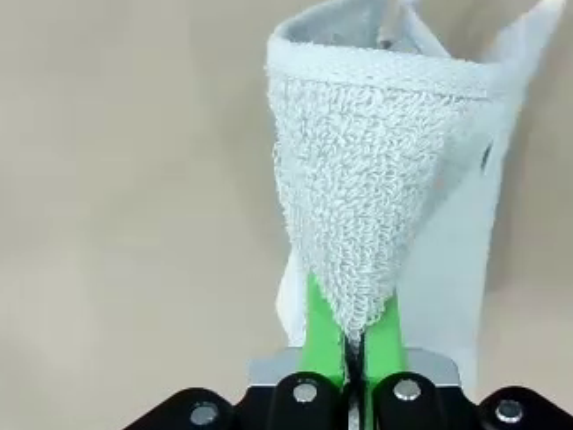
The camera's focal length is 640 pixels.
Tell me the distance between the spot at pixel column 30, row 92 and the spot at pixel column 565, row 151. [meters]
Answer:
0.312 m
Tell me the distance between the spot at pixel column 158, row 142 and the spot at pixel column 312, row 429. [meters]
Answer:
0.279 m
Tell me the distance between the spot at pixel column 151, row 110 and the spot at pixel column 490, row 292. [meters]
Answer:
0.213 m
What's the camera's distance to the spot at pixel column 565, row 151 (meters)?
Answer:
0.306 m
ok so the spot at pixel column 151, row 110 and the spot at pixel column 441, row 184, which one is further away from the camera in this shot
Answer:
The spot at pixel column 151, row 110
